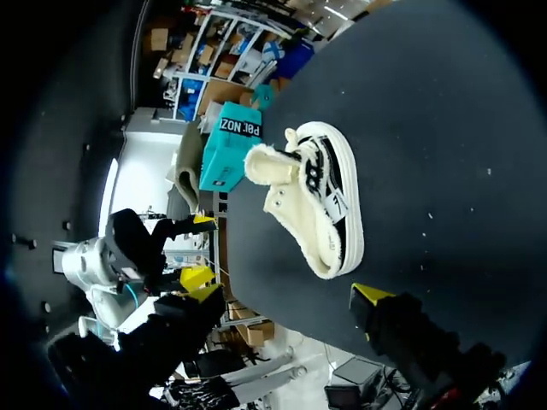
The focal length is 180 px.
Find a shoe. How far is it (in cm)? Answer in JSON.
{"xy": [315, 201], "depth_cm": 20.3}
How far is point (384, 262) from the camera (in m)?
0.205
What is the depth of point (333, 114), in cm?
28.9
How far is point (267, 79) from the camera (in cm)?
185.5
